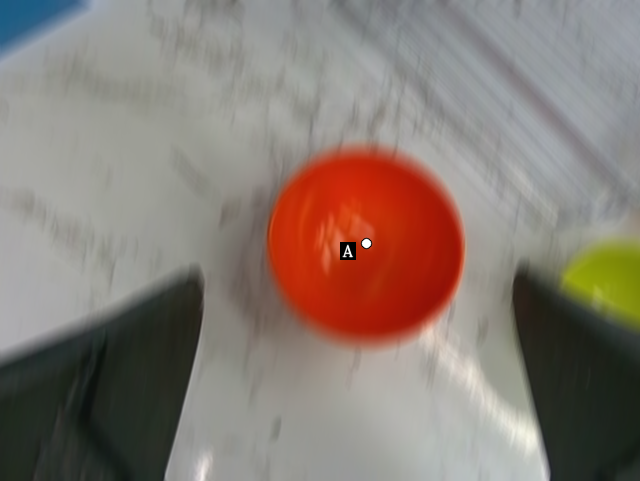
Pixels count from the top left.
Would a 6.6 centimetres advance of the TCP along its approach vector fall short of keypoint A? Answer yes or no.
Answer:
Yes
